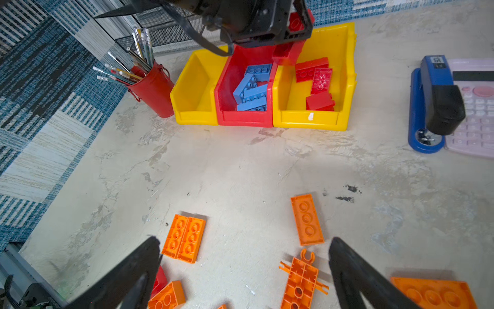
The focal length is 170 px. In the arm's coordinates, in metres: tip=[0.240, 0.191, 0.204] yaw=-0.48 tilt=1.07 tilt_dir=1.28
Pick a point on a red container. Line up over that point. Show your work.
Red container: pixel (227, 88)
Where the gripper would land: (286, 263)
Error right in the picture ≈ -0.077 m
Error up in the picture ≈ 0.304 m
Picture right, in the arm's axes = (cos(yaw), sin(yaw)) = (cos(-0.48), sin(-0.48)) = (0.887, -0.462)
Picture up, in the arm's axes = (-sin(yaw), cos(yaw)) = (0.462, 0.887)
Move = error right × picture right + error up × picture up = -0.077 × (0.887, -0.462) + 0.304 × (0.462, 0.887) = (0.072, 0.305) m
New position = tip + move = (0.240, 0.191) + (0.072, 0.305) = (0.312, 0.496) m
Distance to move = √(0.072² + 0.305²) = 0.313 m
Already lined up (within 0.02 m)? 0.313 ≥ 0.02, so no
